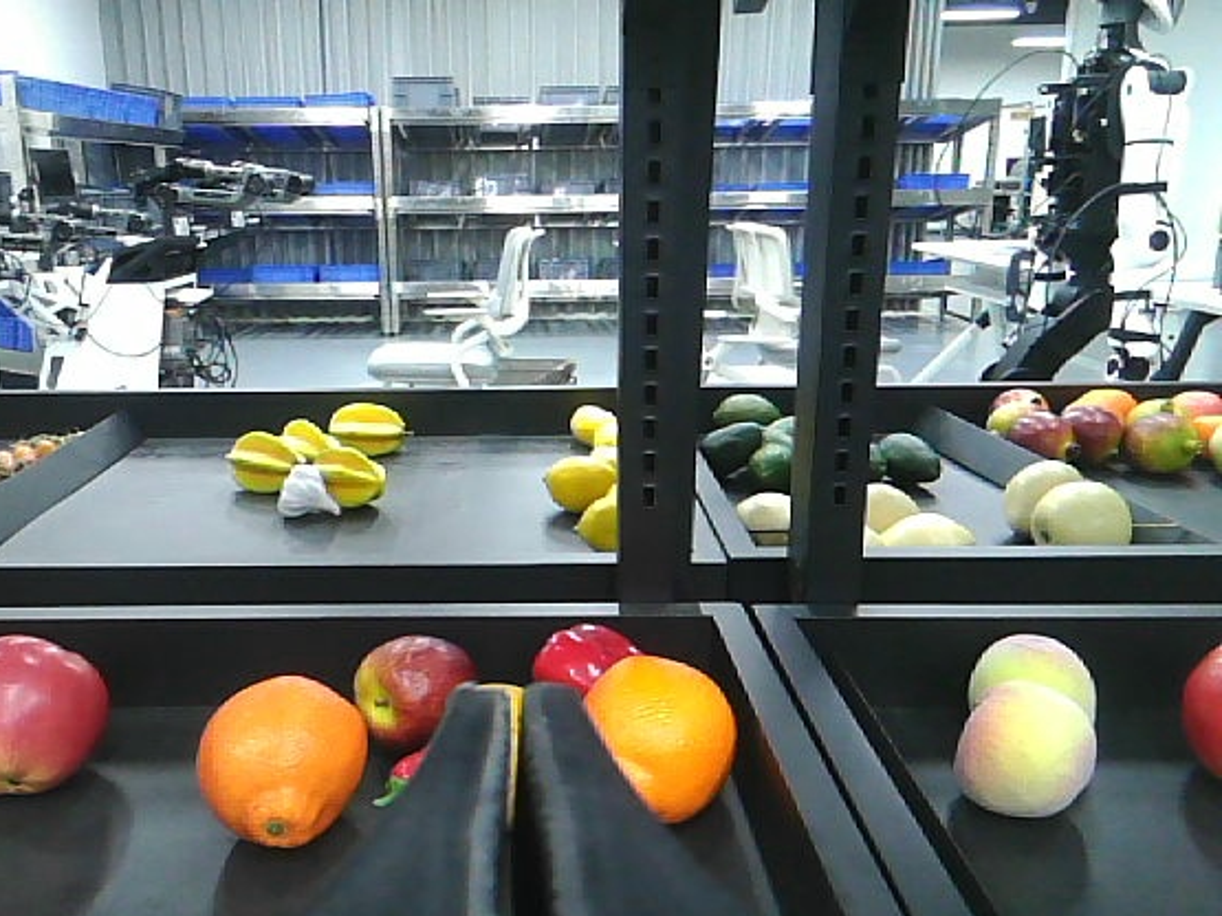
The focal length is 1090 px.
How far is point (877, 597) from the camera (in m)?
0.869
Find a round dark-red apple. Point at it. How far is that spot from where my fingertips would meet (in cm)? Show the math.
Where the fingertips would meet: pixel (523, 767), depth: about 12.0 cm
Round dark-red apple: pixel (25, 703), depth: about 64.0 cm
Forward = object depth - fingertip depth = 64.0 - 12.0 = 52.0 cm
Right of the fingertips: about -29.0 cm
Down from the fingertips: about 9.2 cm
Total distance = sqrt(forward^2 + right^2 + down^2) = sqrt(52.0^2 + (-29.0)^2 + 9.2^2) = 60.2 cm
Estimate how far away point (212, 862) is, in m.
0.604
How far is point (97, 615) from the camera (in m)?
0.771
